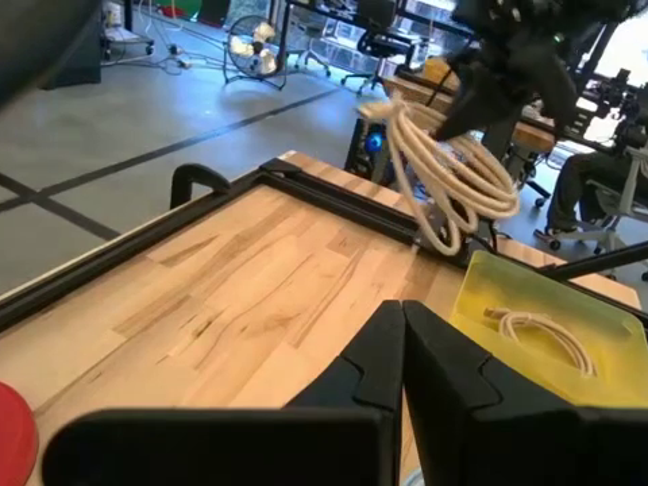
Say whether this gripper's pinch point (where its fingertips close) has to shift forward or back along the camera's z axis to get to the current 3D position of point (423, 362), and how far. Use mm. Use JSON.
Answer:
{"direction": "back", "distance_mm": 29}

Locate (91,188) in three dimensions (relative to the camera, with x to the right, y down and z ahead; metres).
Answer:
(-1.150, -0.271, 2.277)

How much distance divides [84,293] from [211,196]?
265 millimetres

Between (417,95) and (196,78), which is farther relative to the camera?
(196,78)

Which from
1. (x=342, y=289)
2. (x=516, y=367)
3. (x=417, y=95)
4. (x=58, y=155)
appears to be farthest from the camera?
(x=58, y=155)

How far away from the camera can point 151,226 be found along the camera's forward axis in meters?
0.63

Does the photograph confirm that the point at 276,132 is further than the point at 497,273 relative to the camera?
Yes

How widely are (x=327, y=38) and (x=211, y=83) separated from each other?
157.2 cm

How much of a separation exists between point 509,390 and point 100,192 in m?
2.48

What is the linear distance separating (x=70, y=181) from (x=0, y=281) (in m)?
0.79

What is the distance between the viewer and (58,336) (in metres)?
0.46

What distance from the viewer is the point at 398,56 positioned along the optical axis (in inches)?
179.13

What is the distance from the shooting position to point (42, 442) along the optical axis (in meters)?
0.37

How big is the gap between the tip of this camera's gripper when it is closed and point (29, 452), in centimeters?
37.1

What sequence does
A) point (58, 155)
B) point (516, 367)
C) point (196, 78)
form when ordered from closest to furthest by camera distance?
point (516, 367) → point (58, 155) → point (196, 78)

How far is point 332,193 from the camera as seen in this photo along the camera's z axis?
0.83 metres

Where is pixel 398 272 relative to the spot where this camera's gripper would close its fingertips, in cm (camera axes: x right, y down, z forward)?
(10.0, 2.6, 57.7)

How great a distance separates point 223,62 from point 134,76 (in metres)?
0.96

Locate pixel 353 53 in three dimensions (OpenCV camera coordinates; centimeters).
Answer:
(33.4, -212.3, 489.2)

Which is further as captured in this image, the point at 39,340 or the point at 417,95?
the point at 417,95

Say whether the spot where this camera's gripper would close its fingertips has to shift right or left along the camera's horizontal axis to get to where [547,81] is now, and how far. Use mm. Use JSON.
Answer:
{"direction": "right", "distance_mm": 161}

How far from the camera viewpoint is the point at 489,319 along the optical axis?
2.026 feet

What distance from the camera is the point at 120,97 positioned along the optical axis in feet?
11.03

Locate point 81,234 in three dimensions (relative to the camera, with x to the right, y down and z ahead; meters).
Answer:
(-1.026, -0.037, 1.953)

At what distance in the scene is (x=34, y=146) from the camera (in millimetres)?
2500

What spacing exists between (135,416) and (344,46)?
5.33m

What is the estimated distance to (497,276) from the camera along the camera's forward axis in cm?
66.9
